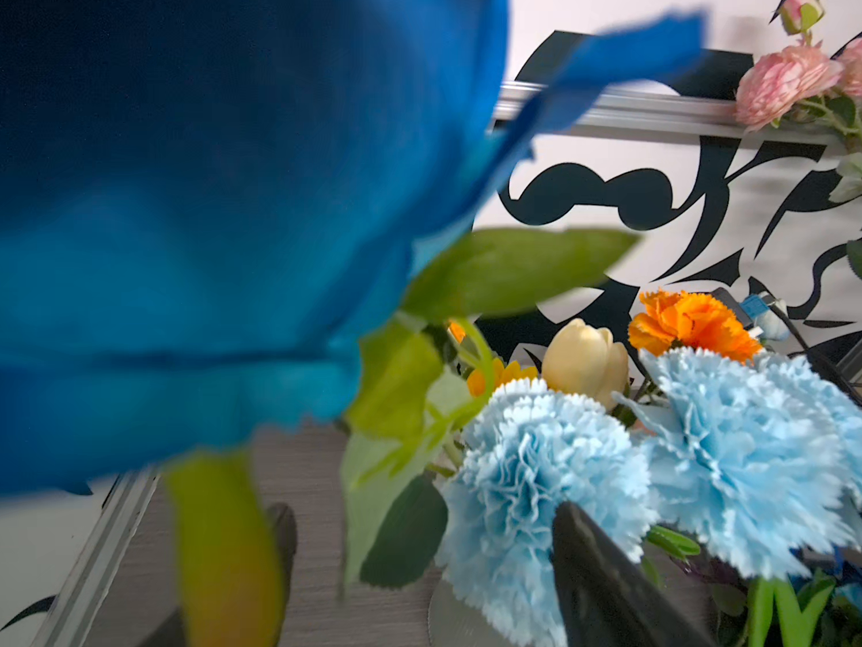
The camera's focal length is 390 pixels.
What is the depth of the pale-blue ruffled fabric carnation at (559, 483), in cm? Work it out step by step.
Real span ~ 6.9 cm
Endpoints: (465, 601), (612, 418)
Span in the image = sqrt((612 - 465)**2 + (601 - 418)**2) = 235 px
Depth = focal length * real span / span in the image = 390 * 6.9 / 235 = 11.5 cm
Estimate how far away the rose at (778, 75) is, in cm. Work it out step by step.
Real span ~ 5.1 cm
Endpoints: (766, 55), (794, 102)
Span in the image = sqrt((794 - 766)**2 + (102 - 55)**2) = 55 px
Depth = focal length * real span / span in the image = 390 * 5.1 / 55 = 36.2 cm
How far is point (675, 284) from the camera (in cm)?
58.5
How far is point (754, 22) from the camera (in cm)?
39.5
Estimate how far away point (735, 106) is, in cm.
40.2
